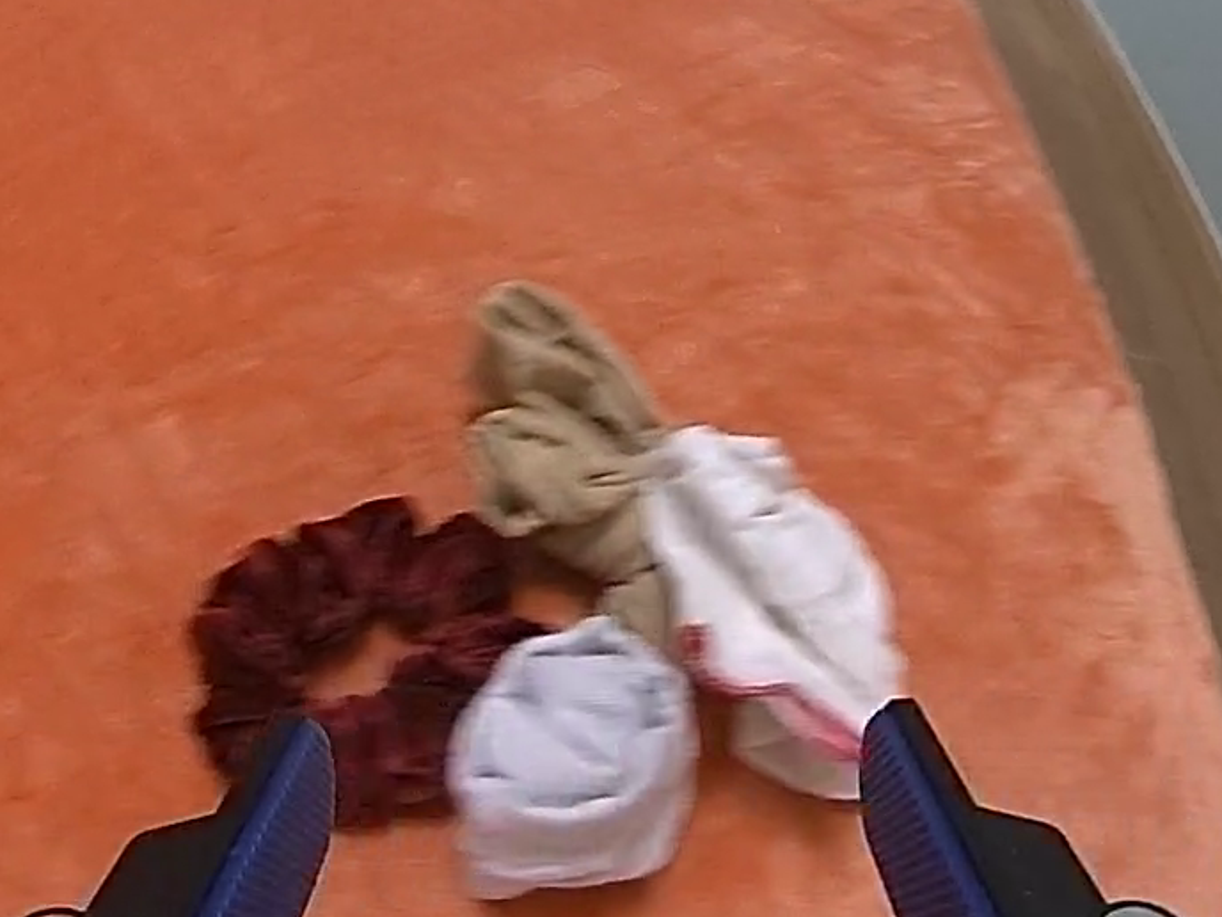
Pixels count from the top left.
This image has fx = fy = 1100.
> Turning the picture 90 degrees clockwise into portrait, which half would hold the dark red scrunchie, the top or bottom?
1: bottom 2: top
2: top
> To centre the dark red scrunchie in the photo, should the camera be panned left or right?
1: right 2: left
2: left
